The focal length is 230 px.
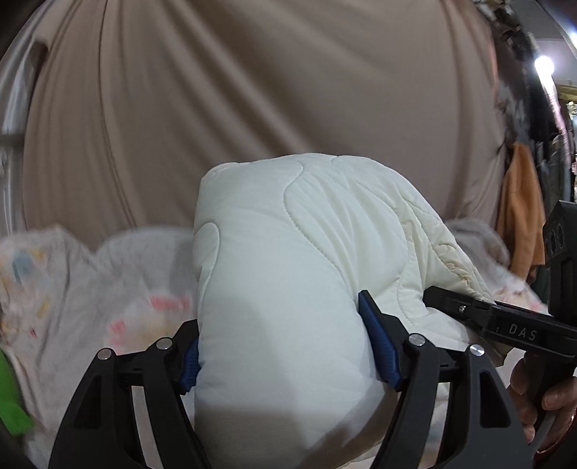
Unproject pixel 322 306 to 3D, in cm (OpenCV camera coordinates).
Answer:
(1.4, 3.0, 8.9)

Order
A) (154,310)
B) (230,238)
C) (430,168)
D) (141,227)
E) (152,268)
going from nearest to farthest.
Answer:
(230,238) → (154,310) → (152,268) → (141,227) → (430,168)

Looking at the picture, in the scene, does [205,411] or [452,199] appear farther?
[452,199]

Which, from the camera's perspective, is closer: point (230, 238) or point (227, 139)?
point (230, 238)

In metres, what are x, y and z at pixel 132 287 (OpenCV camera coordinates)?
(-0.317, 0.107, 0.371)

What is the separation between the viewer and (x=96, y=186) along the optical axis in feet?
1.33

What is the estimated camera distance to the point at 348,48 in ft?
1.22

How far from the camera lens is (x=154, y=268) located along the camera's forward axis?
1.380 feet

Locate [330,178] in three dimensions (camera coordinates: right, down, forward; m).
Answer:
(0.029, -0.039, 0.151)

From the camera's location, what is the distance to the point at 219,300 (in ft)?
0.29

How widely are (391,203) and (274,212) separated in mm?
106

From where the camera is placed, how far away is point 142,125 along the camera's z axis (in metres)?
0.38

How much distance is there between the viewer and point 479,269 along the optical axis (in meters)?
0.50

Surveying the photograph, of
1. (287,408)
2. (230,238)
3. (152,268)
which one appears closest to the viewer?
(287,408)

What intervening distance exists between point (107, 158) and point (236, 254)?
0.53m

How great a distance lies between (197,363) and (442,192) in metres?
0.81

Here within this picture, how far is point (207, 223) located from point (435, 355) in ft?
0.40

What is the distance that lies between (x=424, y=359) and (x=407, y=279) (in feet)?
0.34

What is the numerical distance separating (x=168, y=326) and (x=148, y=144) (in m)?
0.38

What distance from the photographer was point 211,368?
0.07 meters

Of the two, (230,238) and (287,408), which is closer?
(287,408)

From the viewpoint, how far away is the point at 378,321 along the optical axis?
8.9 centimetres

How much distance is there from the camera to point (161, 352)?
0.218 ft
